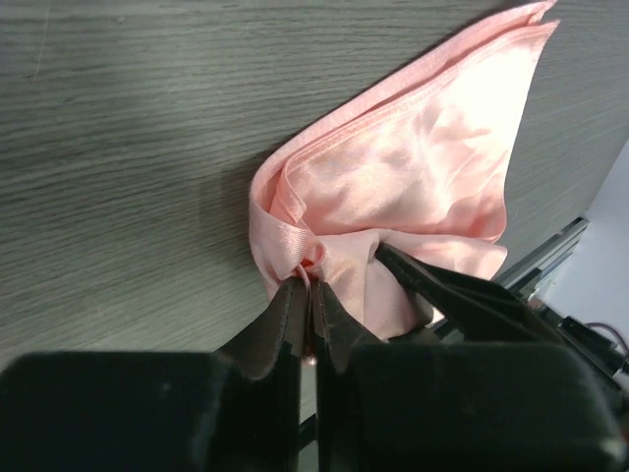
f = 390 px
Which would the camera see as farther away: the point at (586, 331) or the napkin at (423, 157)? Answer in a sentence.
Between the napkin at (423, 157) and the point at (586, 331), the one that lies farther from the camera is the point at (586, 331).
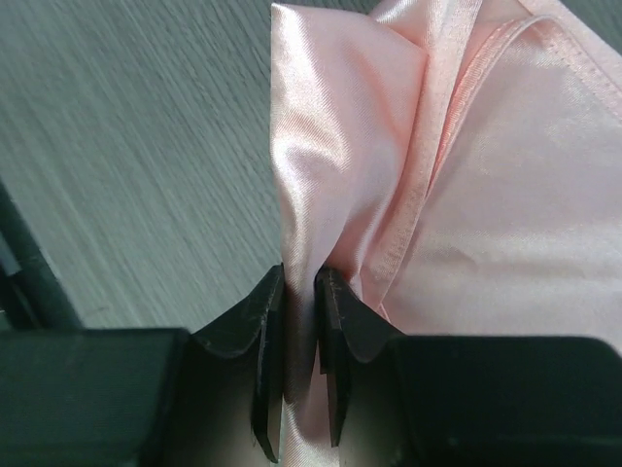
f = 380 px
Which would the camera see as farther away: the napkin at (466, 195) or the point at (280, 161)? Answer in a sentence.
Between the point at (280, 161) and the napkin at (466, 195), the one that lies farther from the camera is the napkin at (466, 195).
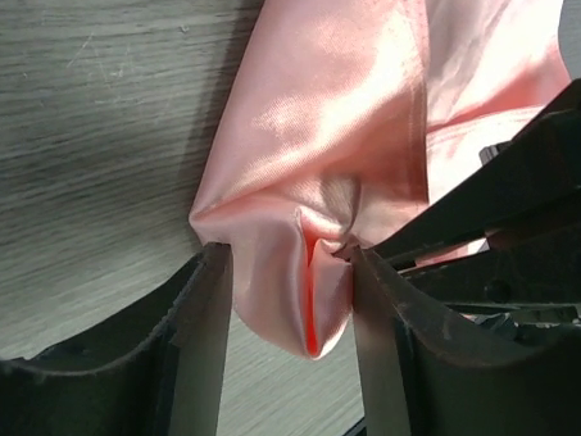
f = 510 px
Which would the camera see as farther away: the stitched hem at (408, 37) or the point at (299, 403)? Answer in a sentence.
Between the point at (299, 403) and the stitched hem at (408, 37), the one that lies farther from the camera is the point at (299, 403).
